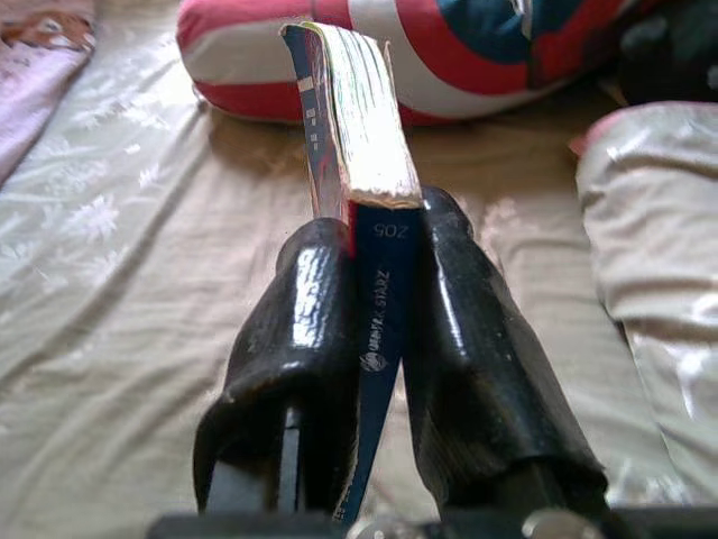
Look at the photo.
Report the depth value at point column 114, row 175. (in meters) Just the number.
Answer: 0.650
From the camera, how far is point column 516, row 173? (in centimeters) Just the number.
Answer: 57.2
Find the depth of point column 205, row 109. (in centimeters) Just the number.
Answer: 74.8
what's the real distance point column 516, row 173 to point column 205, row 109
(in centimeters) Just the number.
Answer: 50.8
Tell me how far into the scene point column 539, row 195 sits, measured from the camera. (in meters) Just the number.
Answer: 0.543
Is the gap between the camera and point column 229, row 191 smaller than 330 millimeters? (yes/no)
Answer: no
